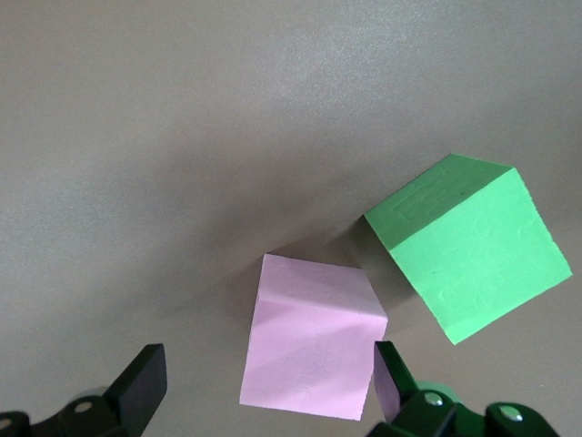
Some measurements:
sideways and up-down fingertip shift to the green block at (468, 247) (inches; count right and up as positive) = [+3.4, +1.9]
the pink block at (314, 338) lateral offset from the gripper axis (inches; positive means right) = +0.8
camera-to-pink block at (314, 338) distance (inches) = 6.5
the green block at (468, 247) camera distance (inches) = 5.9
